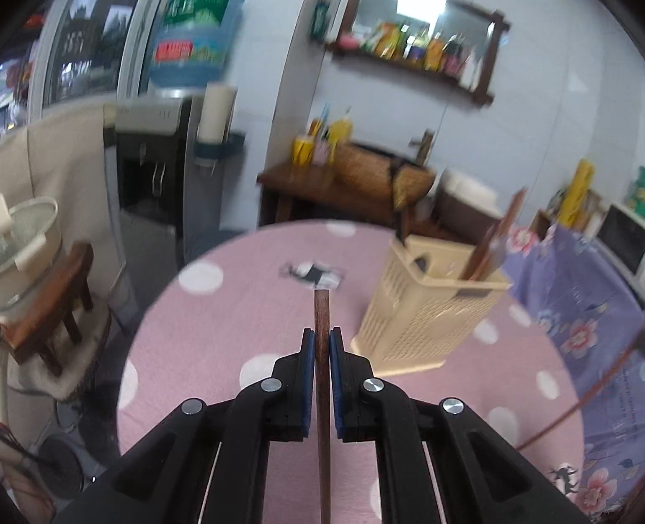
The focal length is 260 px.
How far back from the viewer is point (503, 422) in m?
0.238

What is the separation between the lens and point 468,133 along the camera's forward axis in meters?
0.940

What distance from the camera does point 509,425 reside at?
234mm

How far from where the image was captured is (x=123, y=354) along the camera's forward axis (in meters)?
0.798

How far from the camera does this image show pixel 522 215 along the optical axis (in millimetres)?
1048

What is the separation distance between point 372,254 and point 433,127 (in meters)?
0.847

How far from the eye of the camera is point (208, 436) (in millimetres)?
60

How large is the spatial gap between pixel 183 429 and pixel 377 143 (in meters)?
1.219

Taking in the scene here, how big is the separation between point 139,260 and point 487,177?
1.581 metres

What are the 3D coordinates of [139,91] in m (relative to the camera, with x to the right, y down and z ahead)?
(-0.664, -0.629, 0.599)

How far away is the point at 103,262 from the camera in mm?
712

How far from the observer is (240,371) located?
0.251 meters

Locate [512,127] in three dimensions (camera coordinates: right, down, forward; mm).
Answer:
(905, -650, 848)

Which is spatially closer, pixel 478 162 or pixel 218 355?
pixel 218 355

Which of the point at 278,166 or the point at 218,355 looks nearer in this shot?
the point at 218,355

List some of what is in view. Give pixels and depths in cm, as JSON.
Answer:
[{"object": "brown wooden chopstick", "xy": [322, 308], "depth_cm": 11.4}, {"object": "pink dotted tablecloth", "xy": [238, 316], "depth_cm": 31.4}, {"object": "cream perforated utensil holder", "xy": [422, 308], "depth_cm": 21.5}]

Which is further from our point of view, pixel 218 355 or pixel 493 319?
pixel 493 319

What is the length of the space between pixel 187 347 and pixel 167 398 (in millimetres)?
69
